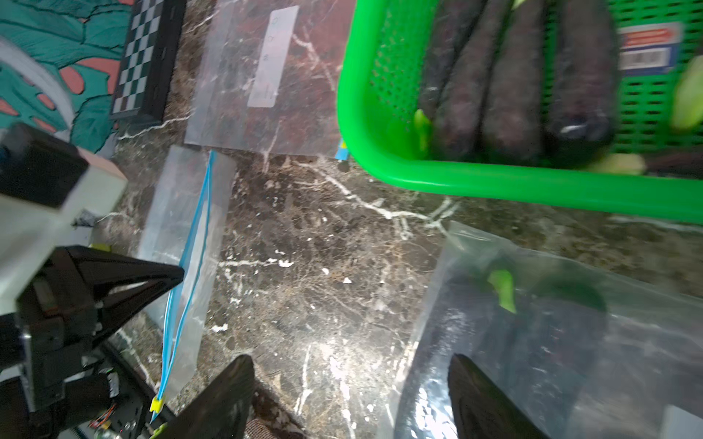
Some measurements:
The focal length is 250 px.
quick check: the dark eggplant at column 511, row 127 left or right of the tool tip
right
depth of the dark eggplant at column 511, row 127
0.168 m
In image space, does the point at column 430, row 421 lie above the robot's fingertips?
no
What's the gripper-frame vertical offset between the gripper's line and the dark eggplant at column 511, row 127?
up 0.069 m
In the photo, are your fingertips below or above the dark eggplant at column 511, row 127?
below
